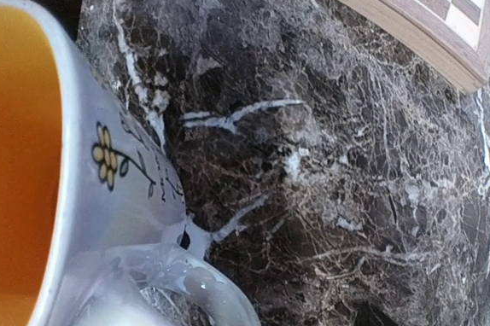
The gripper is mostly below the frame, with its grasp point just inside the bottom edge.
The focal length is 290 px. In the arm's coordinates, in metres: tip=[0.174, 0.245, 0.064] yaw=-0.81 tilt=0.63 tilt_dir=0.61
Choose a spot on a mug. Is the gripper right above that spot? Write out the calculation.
Mug: pixel (87, 218)
Going straight down, the gripper lands at: (243, 292)
Offset right in the picture ~ -0.031 m
Offset up in the picture ~ 0.035 m
Picture right, in the arm's axes = (cos(yaw), sin(yaw)) = (cos(-0.81), sin(-0.81)) = (0.689, -0.724)
Picture up, in the arm's axes = (-sin(yaw), cos(yaw)) = (0.724, 0.689)
Move = offset right * picture right + offset up * picture up = -0.031 * (0.689, -0.724) + 0.035 * (0.724, 0.689) = (0.004, 0.047) m
Target = tip + move = (0.174, 0.245) + (0.004, 0.047) = (0.178, 0.292) m
Distance to move = sqrt(0.004**2 + 0.047**2) = 0.047 m
Lined up (within 0.02 m)? 0.047 >= 0.02, so no
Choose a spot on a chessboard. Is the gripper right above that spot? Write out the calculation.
Chessboard: pixel (440, 13)
Going straight down, the gripper lands at: (243, 292)
Offset right in the picture ~ 0.145 m
Offset up in the picture ~ 0.185 m
Picture right, in the arm's axes = (cos(yaw), sin(yaw)) = (cos(-0.81), sin(-0.81)) = (0.689, -0.724)
Picture up, in the arm's axes = (-sin(yaw), cos(yaw)) = (0.724, 0.689)
Move = offset right * picture right + offset up * picture up = 0.145 * (0.689, -0.724) + 0.185 * (0.724, 0.689) = (0.234, 0.022) m
Target = tip + move = (0.174, 0.245) + (0.234, 0.022) = (0.408, 0.267) m
Distance to move = sqrt(0.234**2 + 0.022**2) = 0.235 m
Lined up (within 0.02 m)? 0.235 >= 0.02, so no
